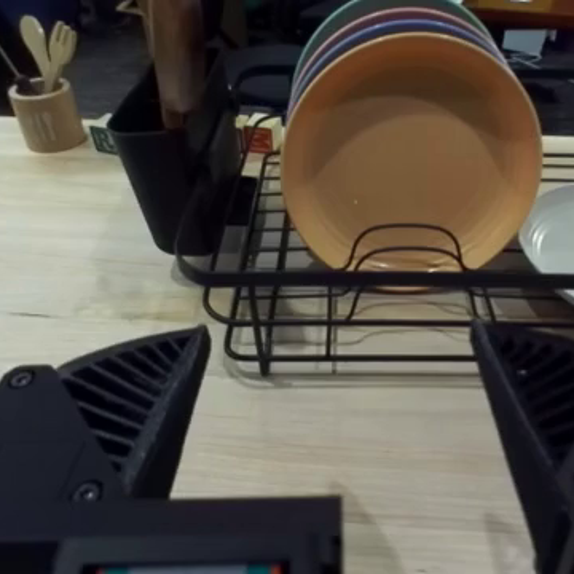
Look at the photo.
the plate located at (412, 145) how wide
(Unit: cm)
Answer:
17.3
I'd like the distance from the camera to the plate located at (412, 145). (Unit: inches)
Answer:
16.0
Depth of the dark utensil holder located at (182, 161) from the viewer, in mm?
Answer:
371
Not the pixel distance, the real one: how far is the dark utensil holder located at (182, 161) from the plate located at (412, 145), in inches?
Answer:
6.1
